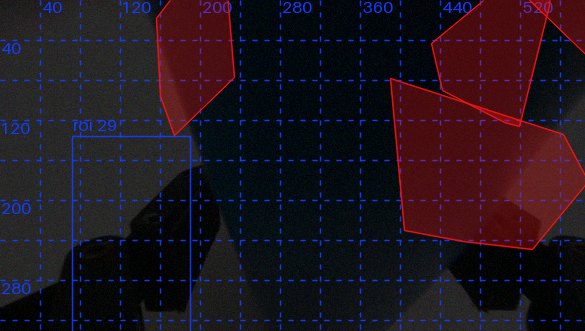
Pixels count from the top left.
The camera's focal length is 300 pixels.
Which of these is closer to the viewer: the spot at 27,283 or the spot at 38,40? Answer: The spot at 27,283.
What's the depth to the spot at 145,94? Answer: 21.6 centimetres.
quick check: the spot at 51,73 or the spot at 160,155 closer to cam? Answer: The spot at 160,155.
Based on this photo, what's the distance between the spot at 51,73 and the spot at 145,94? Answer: 8.4 centimetres.
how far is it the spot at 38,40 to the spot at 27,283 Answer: 22.5 centimetres.
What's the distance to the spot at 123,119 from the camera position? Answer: 20.2 centimetres.
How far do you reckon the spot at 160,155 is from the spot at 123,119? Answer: 4.5 centimetres.
